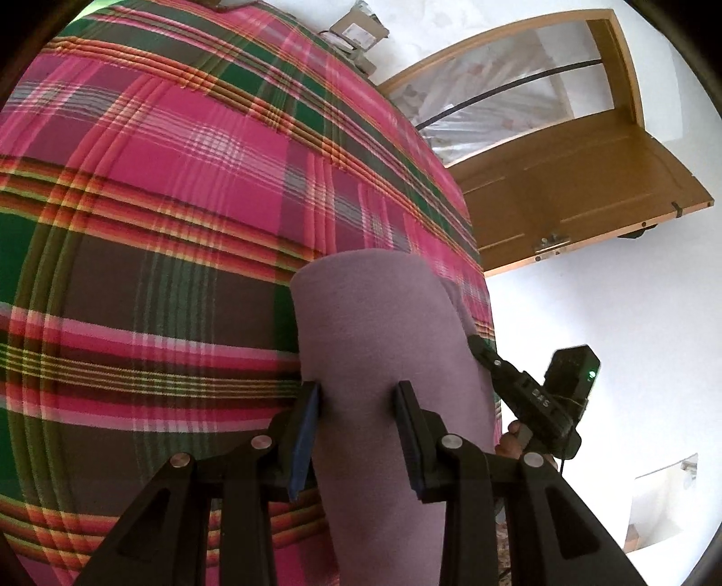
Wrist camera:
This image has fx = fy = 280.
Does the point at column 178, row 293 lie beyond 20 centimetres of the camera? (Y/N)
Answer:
N
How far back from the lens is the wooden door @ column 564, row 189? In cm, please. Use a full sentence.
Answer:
The camera sees the wooden door @ column 564, row 189 at a depth of 99.5 centimetres.
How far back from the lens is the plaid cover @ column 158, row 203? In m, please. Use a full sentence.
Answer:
Looking through the camera, the plaid cover @ column 158, row 203 is about 0.100 metres away.
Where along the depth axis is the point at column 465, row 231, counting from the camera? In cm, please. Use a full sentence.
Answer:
From where the picture was taken, the point at column 465, row 231 is about 53.9 centimetres away.
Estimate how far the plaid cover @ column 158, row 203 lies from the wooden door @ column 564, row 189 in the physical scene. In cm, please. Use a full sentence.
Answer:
In the real scene, the wooden door @ column 564, row 189 and the plaid cover @ column 158, row 203 are separated by 157.3 centimetres, point to point.
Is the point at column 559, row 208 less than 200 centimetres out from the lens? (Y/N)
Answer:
Y
